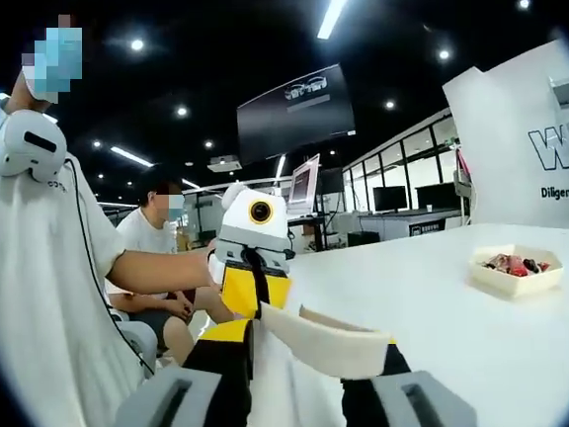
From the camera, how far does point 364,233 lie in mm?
2516

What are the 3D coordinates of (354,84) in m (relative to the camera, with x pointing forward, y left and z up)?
(2.498, -0.982, 1.908)

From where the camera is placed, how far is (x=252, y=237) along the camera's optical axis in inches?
9.16

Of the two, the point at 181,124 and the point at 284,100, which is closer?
the point at 284,100

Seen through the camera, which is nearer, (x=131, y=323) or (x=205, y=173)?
(x=131, y=323)

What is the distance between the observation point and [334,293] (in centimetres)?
31.9

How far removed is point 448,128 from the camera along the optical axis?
2.452 meters

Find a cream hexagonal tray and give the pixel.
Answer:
(515,271)

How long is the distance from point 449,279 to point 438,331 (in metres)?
0.170

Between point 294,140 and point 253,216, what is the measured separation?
2.304 feet

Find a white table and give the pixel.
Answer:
(490, 345)

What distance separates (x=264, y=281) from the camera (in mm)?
153

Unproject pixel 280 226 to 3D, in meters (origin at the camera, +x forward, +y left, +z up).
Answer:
(0.239, 0.005, -0.015)

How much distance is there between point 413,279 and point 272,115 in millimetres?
881

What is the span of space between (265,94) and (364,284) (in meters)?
0.952

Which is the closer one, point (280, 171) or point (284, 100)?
point (284, 100)

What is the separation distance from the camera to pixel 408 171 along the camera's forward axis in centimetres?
364.6

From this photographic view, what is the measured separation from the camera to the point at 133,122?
99.02 inches

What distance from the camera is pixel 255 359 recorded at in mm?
166
